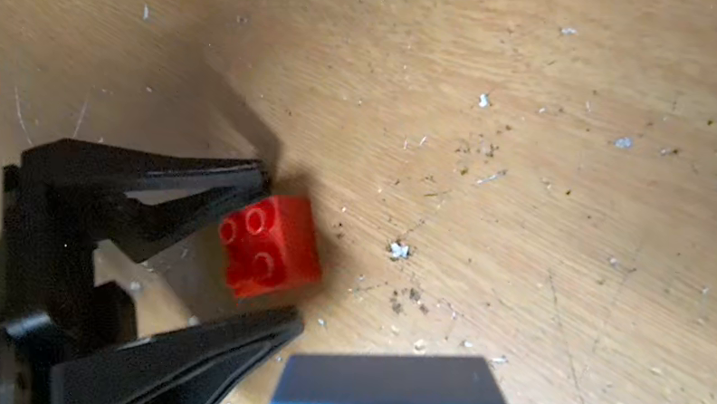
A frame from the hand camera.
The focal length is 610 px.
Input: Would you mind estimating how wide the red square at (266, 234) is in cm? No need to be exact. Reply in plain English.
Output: roughly 4 cm
